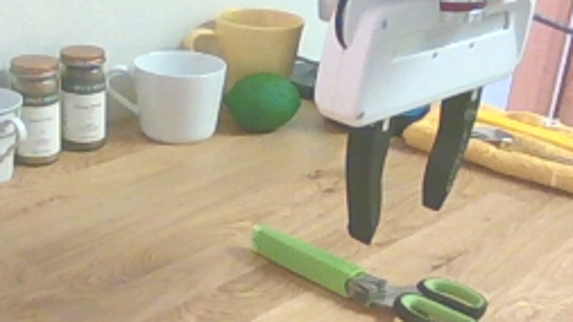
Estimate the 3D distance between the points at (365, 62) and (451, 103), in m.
0.148
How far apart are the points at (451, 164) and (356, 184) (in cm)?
9.5
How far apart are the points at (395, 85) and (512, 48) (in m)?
0.143
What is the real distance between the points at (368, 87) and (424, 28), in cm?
6.2
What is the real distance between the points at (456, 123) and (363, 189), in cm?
9.8
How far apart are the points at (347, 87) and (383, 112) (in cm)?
4.7
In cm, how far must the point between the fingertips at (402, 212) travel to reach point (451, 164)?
5.2
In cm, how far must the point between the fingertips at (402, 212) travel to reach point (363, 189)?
6.3
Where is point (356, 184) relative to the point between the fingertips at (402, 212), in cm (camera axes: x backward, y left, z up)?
4.4, 4.3, 1.9
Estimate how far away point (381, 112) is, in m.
0.555
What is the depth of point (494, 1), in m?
0.588
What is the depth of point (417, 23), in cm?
54.4
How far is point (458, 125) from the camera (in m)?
0.642
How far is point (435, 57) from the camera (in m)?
0.572
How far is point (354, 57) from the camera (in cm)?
52.5
